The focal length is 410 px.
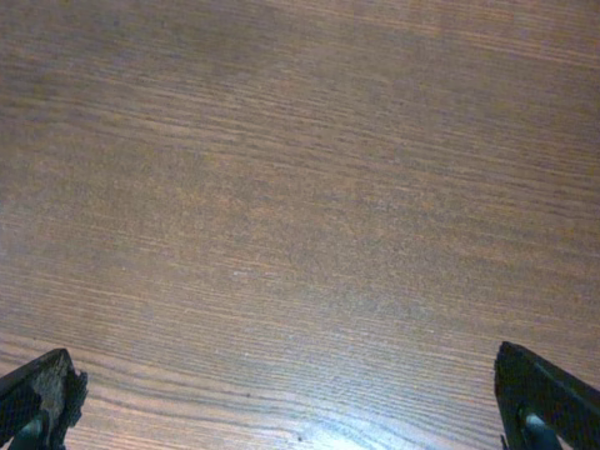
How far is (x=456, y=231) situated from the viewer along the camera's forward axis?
27.7 centimetres

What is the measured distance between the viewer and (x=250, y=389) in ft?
0.837

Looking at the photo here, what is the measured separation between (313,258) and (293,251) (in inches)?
0.53

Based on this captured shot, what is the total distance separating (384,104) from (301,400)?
20.1cm

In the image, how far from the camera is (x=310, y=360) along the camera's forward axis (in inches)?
10.25

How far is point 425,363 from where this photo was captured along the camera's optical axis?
0.882ft

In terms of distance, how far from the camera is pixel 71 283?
246 mm

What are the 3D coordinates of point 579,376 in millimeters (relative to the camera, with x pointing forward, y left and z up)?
(280, -184, -100)

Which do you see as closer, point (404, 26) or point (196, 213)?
point (196, 213)

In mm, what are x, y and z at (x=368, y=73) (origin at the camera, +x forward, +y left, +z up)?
(277, -45, 102)

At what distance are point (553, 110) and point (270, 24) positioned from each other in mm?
202

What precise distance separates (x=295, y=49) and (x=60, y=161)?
0.171m

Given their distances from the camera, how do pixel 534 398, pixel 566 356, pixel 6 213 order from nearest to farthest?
1. pixel 534 398
2. pixel 6 213
3. pixel 566 356

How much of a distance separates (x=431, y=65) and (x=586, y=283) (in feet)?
0.589

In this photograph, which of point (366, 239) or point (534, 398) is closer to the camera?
point (534, 398)

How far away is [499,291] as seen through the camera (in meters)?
0.277

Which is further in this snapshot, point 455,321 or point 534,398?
point 455,321

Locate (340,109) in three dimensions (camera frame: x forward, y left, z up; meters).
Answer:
(0.273, -0.027, 0.077)

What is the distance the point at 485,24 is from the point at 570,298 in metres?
0.195

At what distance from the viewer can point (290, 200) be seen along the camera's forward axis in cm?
26.5

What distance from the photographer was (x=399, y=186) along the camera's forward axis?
0.274 metres

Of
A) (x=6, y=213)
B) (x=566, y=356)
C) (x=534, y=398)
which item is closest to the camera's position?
(x=534, y=398)

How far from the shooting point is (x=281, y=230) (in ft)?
0.864
